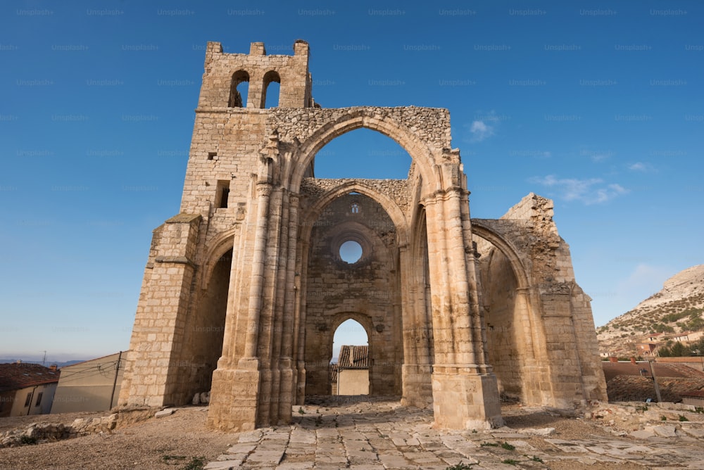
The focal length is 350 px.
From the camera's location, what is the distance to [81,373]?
16219 millimetres

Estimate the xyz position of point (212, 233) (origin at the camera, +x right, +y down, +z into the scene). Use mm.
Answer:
(-4900, -37, 12422)

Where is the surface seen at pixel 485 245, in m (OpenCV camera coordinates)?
(5.84, 0.45, 15.51)

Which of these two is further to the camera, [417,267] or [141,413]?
[417,267]

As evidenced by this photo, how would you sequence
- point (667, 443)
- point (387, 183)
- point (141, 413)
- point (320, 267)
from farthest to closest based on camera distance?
point (320, 267), point (387, 183), point (141, 413), point (667, 443)

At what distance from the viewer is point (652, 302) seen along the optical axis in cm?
5509

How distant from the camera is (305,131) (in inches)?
360

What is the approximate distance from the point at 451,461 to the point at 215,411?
4.44 meters

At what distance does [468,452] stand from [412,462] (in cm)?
97

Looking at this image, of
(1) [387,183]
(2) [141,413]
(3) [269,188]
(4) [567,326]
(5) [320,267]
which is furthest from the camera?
(5) [320,267]

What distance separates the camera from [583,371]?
36.6 feet

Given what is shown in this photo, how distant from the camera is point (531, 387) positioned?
37.1 ft

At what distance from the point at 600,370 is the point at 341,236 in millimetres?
10900

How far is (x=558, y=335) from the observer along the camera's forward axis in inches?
445

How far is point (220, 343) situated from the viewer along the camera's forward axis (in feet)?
45.9

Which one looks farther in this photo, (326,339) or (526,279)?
(326,339)

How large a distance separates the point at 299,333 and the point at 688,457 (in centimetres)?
970

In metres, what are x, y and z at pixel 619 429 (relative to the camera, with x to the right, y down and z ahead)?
(5.10, 3.71, 6.75)

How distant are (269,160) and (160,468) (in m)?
6.00

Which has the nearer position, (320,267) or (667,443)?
(667,443)

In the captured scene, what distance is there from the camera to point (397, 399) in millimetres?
12883

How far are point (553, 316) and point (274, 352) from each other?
9172 millimetres

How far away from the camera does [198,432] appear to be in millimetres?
6598
